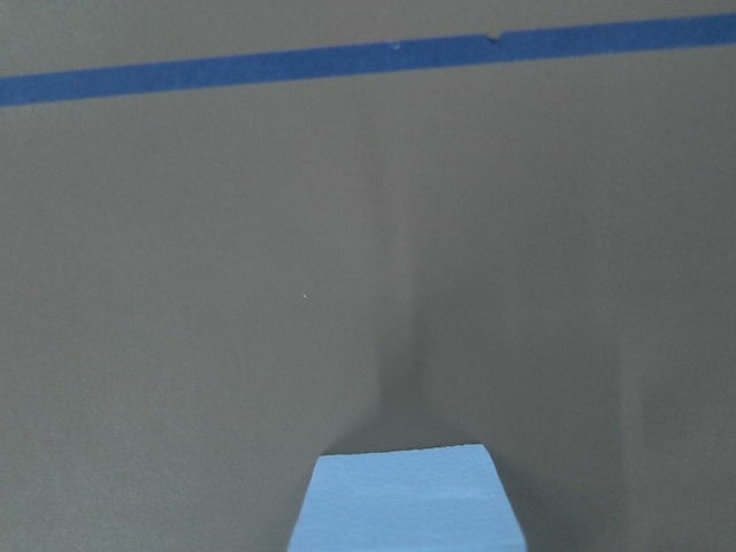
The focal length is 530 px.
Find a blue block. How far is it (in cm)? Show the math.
Position in the image: (430, 499)
Opposite edges: (305, 498), (506, 498)
Apparent size = 506 - 305 = 201 px
Physical size ≈ 5.4 cm
Depth = focal length * physical size / apparent size = 530 * 5.4 / 201 = 14.2 cm
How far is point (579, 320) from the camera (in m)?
0.174
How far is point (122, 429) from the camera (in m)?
0.181
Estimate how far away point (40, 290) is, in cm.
18.1
